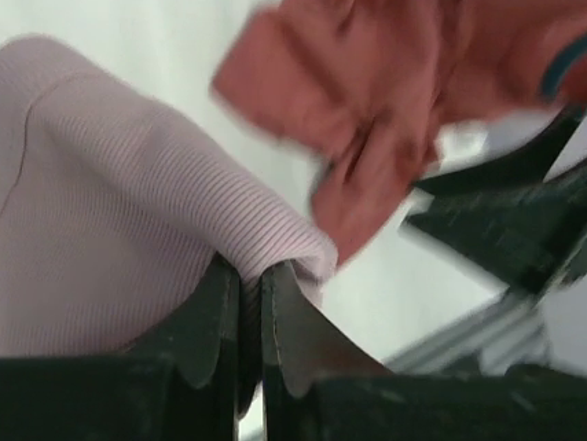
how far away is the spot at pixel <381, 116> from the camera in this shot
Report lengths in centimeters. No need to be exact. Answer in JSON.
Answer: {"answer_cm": 54}
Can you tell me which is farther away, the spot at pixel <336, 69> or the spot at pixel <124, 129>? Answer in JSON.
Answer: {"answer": "spot at pixel <336, 69>"}
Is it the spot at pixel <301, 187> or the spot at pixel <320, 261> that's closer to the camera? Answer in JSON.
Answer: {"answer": "spot at pixel <320, 261>"}
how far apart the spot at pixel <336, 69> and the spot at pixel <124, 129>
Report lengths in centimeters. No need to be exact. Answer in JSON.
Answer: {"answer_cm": 40}
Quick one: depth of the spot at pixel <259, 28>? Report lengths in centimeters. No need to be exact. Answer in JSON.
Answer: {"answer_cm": 48}
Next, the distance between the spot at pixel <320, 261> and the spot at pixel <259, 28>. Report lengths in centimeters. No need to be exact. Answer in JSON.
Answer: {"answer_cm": 39}
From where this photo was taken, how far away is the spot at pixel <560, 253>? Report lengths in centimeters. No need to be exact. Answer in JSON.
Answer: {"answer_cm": 29}
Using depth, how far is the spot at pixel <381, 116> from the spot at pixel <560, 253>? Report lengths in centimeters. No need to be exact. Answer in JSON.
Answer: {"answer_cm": 28}
